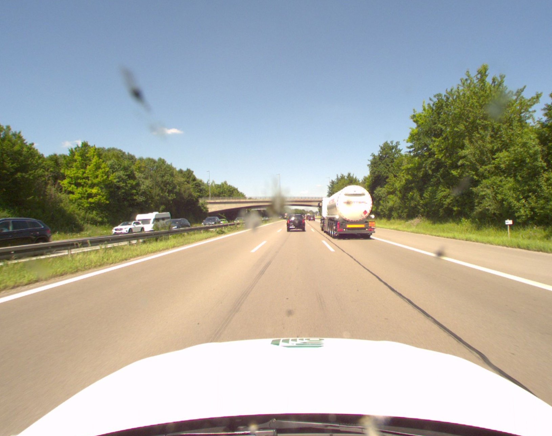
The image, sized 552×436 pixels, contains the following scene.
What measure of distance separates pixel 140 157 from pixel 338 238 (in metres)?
64.6

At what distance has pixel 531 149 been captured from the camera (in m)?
17.5

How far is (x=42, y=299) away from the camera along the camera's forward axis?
6.50m

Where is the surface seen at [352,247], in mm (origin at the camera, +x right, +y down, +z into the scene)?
(3625, 1369, 15347)

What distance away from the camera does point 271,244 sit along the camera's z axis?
17.4m

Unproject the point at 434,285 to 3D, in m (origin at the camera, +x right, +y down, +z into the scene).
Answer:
(3.35, 1.41, 6.75)

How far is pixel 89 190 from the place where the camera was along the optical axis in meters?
50.1

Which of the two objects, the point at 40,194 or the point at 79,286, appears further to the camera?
the point at 40,194

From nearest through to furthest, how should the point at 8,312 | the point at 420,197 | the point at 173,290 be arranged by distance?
the point at 8,312 → the point at 173,290 → the point at 420,197

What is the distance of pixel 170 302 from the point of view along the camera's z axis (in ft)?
19.4

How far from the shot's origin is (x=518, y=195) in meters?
19.1

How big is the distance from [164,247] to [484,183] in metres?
22.1

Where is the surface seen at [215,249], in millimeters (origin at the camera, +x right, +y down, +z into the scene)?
(-2745, 1438, 15398)

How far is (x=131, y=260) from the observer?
1218 centimetres

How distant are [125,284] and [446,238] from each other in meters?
18.2

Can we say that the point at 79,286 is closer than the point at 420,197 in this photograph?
Yes

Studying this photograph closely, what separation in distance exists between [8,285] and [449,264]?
11.2 m

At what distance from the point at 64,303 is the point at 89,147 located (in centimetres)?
5460

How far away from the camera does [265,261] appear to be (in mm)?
10830

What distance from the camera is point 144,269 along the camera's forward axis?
984 centimetres

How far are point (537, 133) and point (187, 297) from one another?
74.7ft

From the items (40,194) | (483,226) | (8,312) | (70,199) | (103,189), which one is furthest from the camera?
(103,189)

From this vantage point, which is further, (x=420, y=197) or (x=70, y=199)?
(x=70, y=199)
